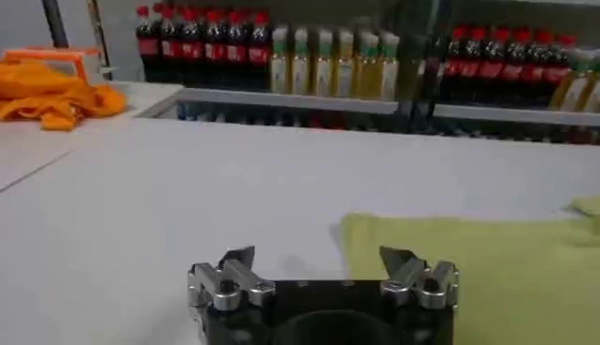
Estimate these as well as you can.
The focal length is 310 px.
Q: Estimate depth: the orange cloth near (51, 90).
Options: 1424 mm | 878 mm | 541 mm
A: 541 mm
Q: Point (513, 92) or the lime shirt near (487, 271): which one is nearer the camera?
Options: point (513, 92) | the lime shirt near (487, 271)
A: the lime shirt near (487, 271)
Q: How much farther from the camera is point (230, 97) than the white table near (168, 198)?
Options: 350 mm | 91 mm | 179 mm | 685 mm
A: 685 mm
Q: camera to the table stand bottle shelves near (356, 65) distance pls
Options: 1009 mm | 528 mm | 1926 mm | 3675 mm
A: 1009 mm
Q: Can you tell how far point (279, 225) is from the camera?
Options: 180 mm | 512 mm | 304 mm | 862 mm
A: 304 mm
Q: Measure the table stand bottle shelves near (356, 65) to the white table near (168, 198), straight line.
Options: 844 mm | 2015 mm | 1304 mm
A: 844 mm
Q: At what distance from the camera does point (328, 222) appear?
Options: 633 mm | 156 mm | 314 mm
A: 314 mm
Q: From where this photo was taken, how far away is point (306, 117)?
Options: 272 mm | 1192 mm | 569 mm
A: 1192 mm
